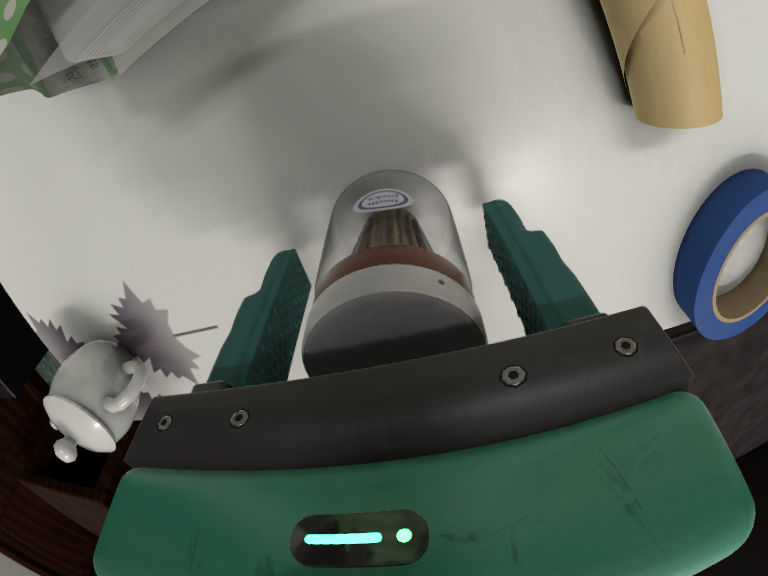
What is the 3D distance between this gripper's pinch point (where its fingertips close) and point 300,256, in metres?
0.051

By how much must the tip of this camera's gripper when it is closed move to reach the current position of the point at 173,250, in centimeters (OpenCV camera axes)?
(-11.3, -0.3, 2.4)

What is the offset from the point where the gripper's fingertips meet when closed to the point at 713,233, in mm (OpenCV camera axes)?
(171, -12, -7)

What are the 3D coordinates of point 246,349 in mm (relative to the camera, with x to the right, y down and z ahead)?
(-40, 18, 105)

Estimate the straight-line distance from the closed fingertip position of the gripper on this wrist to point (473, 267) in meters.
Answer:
0.051

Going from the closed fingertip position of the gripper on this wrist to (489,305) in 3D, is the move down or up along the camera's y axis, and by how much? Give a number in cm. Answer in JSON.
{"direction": "down", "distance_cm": 2.6}

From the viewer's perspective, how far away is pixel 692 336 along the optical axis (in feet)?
1.077

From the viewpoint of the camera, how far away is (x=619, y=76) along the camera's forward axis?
124mm

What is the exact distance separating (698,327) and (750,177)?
96 mm

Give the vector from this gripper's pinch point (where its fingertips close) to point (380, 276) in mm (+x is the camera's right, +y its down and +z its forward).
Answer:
(-4, 14, -63)

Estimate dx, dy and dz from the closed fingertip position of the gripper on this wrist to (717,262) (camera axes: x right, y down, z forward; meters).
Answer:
(0.177, 0.003, -0.004)

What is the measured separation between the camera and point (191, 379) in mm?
236

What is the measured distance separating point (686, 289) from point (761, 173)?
87 mm

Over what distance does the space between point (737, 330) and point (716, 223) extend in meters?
0.098

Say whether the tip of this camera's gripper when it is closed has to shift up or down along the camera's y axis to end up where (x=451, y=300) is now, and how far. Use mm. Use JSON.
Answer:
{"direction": "down", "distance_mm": 20}

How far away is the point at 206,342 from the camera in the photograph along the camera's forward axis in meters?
0.214

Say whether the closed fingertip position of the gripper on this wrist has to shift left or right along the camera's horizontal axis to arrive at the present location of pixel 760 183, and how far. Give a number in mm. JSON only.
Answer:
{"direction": "right", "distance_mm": 201}

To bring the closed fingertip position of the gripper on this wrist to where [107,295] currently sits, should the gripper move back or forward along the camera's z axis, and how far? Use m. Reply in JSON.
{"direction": "forward", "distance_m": 0.042}

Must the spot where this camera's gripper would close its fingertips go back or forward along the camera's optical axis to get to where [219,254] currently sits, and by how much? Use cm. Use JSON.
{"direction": "forward", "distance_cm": 2.6}

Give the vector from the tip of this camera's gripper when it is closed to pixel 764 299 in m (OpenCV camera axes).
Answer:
(0.254, 0.025, 0.011)
